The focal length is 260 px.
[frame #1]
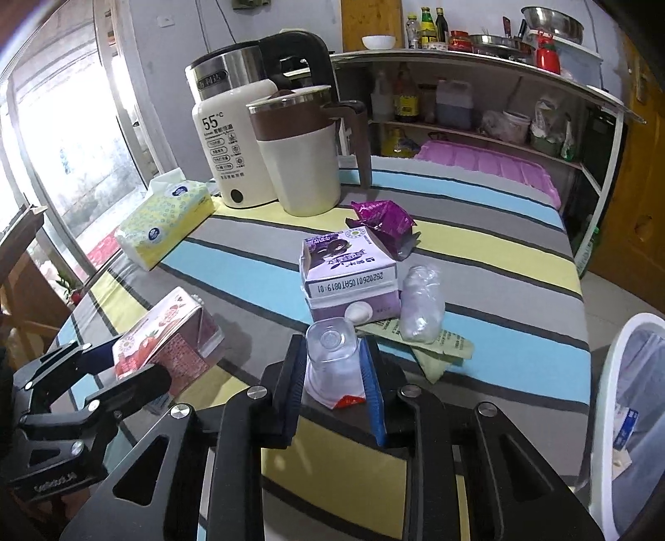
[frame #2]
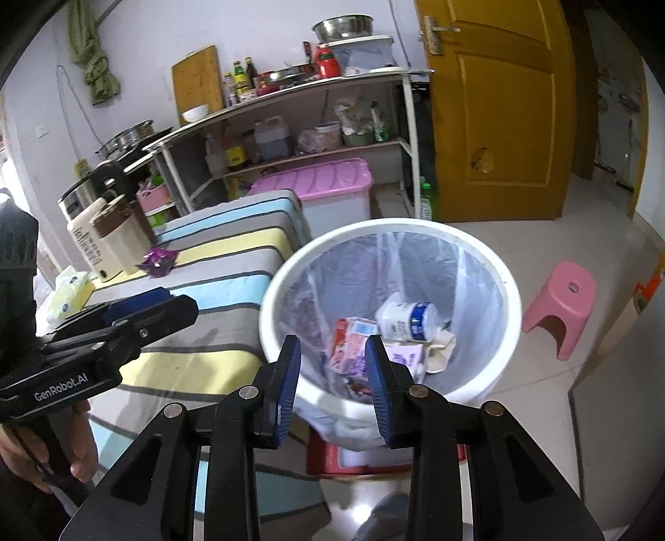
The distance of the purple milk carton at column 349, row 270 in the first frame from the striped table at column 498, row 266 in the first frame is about 144 mm.
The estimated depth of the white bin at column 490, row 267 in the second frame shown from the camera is 222 mm.
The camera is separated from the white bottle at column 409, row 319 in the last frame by 297 mm.
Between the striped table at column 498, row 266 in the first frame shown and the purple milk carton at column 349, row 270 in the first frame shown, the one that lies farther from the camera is the striped table.
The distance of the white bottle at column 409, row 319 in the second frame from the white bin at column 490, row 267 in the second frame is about 117 mm.
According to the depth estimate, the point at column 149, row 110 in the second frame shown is 1016 mm from the camera.
